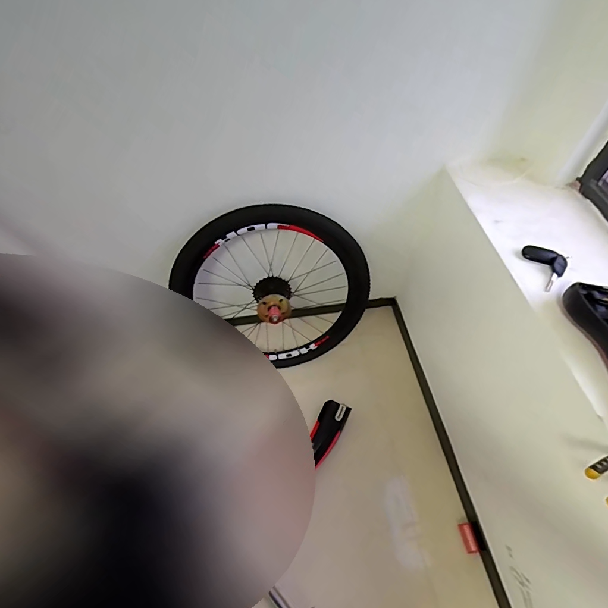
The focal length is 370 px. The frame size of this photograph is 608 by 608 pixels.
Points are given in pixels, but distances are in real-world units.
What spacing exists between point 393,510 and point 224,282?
717mm

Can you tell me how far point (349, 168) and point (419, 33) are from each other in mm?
240

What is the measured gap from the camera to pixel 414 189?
86.2 cm

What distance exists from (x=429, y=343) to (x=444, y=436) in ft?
0.877

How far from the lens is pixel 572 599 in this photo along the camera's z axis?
0.647m

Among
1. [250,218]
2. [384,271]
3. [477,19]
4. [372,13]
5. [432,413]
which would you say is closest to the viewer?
[372,13]

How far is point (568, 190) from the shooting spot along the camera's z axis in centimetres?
77.5

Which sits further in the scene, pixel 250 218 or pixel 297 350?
pixel 297 350

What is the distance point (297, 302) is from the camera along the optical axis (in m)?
1.016

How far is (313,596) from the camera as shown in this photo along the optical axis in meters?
0.827

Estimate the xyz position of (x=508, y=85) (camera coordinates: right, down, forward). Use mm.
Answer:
(392, -419, 703)

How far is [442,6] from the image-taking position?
0.589 m

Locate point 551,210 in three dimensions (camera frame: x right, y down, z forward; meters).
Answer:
(0.512, -0.193, 0.760)

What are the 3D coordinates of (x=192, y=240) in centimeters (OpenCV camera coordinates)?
(-26.1, -15.0, 85.9)

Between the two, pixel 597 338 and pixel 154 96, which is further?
pixel 597 338

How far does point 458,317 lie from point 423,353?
6.33 inches

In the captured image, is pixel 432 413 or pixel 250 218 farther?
pixel 432 413

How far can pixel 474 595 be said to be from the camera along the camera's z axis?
33.22 inches

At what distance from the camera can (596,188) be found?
2.446 feet

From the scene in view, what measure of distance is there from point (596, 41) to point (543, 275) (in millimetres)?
387

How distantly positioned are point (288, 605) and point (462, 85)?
114.1cm

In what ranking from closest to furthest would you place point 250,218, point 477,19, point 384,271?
point 477,19 < point 250,218 < point 384,271

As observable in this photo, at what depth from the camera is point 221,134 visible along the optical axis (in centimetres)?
43.1
